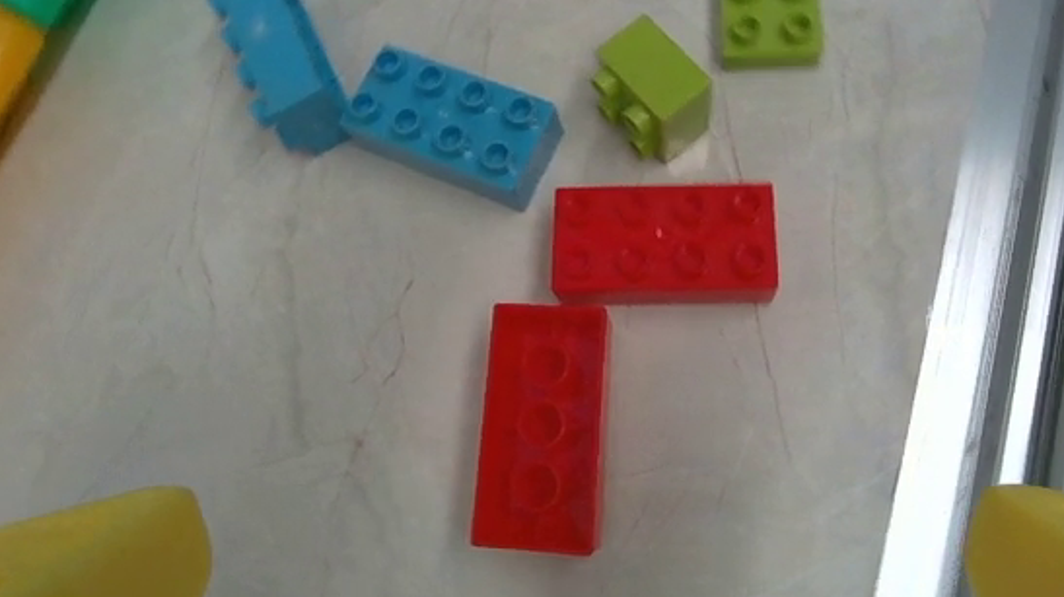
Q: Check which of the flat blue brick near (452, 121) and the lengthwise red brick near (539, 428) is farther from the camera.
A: flat blue brick
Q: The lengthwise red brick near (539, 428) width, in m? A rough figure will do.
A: 0.03
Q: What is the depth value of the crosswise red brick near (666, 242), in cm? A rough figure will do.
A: 22
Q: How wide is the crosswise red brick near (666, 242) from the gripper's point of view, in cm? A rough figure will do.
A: 3
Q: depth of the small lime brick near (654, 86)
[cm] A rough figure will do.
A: 22
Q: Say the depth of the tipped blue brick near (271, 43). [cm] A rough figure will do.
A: 24
